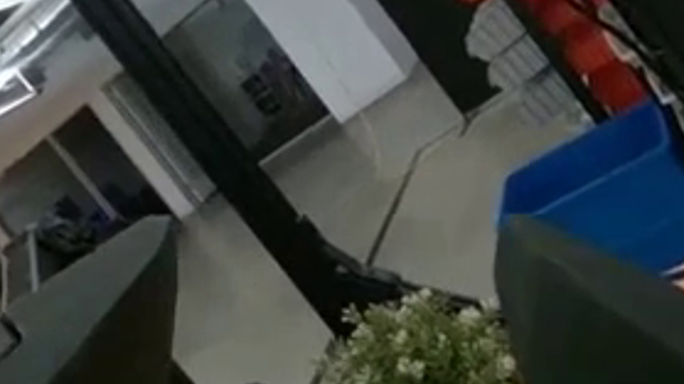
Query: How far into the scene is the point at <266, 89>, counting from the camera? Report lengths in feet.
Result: 18.5 feet
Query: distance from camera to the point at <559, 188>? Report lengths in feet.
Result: 8.9 feet
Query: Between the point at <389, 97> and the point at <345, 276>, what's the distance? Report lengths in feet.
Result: 15.9 feet
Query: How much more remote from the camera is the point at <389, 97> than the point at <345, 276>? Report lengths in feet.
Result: 15.7 feet
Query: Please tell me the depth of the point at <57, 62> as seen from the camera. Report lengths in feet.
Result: 17.2 feet
